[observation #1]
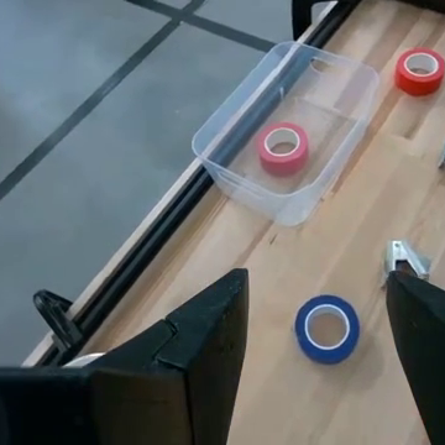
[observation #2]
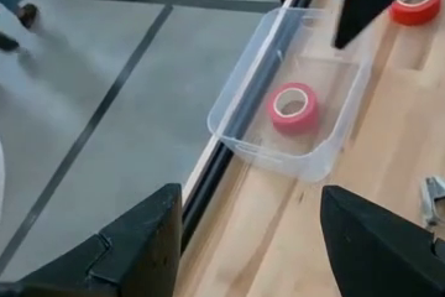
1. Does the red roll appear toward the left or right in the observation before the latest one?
Right
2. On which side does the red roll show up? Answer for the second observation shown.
Right
